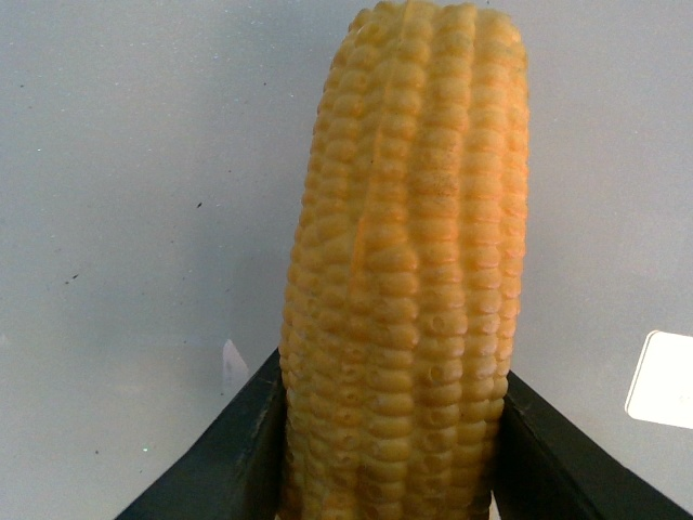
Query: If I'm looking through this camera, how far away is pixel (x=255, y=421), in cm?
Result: About 7.2 centimeters from the camera.
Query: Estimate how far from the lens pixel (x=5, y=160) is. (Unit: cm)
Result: 11.2 centimeters from the camera.
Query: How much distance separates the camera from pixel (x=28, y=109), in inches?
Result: Maybe 4.3 inches.
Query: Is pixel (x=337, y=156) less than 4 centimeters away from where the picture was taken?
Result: No
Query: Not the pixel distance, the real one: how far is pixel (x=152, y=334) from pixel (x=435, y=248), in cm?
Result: Around 8.9 centimeters.
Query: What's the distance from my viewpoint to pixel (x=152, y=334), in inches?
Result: It's roughly 4.7 inches from the lens.
